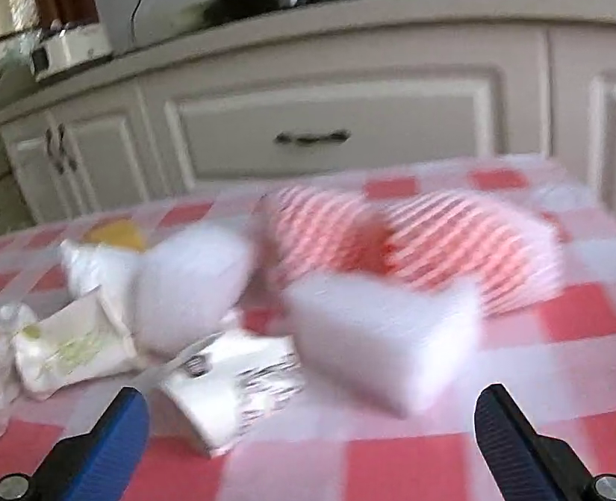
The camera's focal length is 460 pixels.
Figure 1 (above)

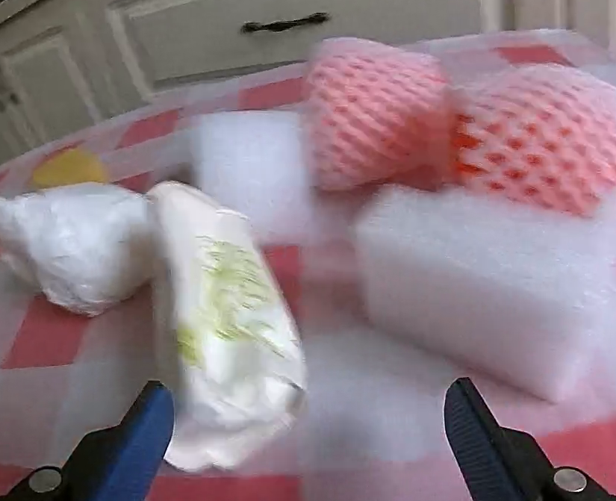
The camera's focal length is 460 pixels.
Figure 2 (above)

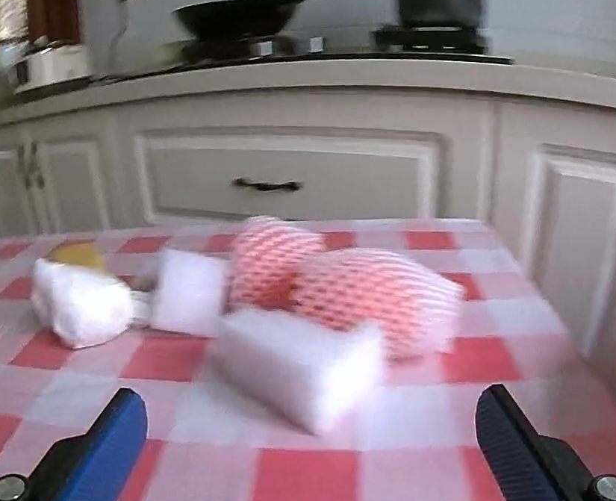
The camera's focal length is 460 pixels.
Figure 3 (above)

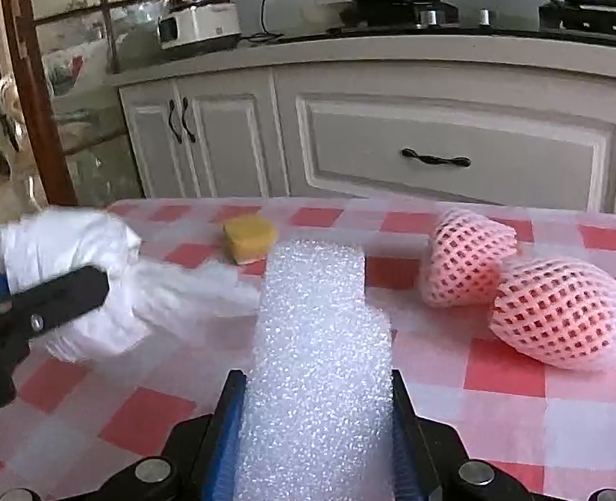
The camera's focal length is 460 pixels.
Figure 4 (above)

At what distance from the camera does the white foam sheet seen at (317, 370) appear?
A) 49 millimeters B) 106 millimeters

B

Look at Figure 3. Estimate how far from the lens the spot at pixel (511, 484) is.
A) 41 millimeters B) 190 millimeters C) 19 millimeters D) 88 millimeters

D

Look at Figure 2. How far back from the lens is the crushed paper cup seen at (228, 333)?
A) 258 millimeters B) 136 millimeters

B

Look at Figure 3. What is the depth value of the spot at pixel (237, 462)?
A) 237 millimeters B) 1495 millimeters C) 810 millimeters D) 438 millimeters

A

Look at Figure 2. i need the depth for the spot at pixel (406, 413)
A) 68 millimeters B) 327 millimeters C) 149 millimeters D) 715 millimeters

C

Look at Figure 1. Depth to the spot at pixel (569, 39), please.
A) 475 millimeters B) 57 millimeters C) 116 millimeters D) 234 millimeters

A

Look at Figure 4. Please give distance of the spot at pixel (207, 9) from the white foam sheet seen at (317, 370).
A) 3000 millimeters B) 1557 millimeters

B

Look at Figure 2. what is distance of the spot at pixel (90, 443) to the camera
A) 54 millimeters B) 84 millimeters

B

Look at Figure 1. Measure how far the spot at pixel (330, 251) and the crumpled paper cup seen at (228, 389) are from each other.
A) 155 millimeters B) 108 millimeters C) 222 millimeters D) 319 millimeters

B

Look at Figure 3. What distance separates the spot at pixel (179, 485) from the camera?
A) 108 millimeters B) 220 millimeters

B

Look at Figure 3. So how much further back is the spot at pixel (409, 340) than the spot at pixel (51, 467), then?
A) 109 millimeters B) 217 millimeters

B

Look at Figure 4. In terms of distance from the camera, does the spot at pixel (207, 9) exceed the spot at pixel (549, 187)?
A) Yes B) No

A

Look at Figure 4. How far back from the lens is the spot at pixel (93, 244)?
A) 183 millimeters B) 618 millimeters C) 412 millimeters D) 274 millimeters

A

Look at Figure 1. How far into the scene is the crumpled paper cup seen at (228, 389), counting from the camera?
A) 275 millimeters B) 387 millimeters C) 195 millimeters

C

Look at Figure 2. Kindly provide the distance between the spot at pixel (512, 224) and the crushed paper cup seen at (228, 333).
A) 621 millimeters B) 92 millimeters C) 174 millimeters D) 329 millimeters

B

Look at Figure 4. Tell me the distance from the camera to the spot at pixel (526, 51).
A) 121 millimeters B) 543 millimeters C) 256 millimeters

B

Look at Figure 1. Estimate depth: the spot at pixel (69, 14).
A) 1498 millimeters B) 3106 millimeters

A

